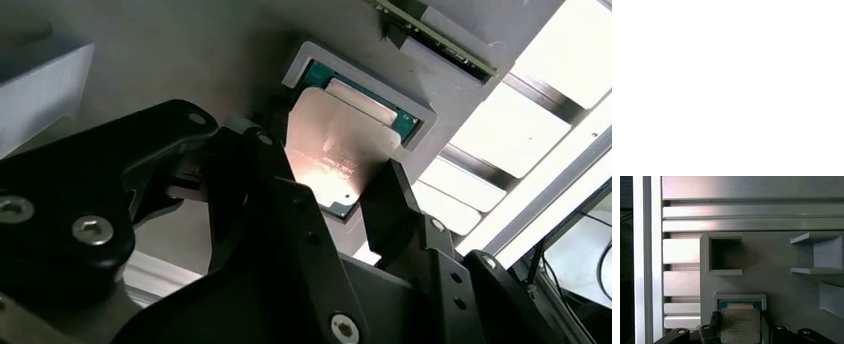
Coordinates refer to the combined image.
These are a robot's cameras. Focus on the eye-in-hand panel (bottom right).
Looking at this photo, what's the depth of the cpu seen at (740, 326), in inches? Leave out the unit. 5.8
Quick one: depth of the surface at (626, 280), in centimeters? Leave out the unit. 100.5
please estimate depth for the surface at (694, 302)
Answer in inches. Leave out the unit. 6.8
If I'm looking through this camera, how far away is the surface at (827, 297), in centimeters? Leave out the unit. 15.3
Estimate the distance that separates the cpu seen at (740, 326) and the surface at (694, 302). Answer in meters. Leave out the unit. 0.063
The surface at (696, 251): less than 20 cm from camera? Yes
